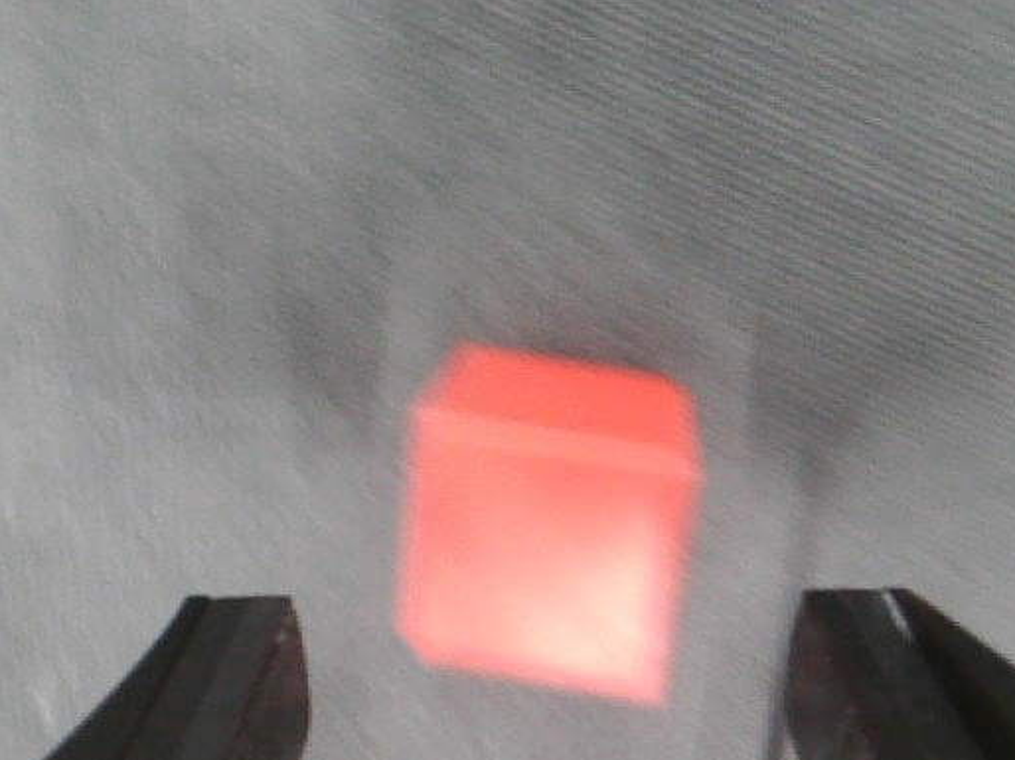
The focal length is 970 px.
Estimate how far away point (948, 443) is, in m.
0.145
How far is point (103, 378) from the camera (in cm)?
16.1
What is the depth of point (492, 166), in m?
0.143
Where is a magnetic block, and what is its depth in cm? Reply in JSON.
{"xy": [553, 484], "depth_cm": 12.1}
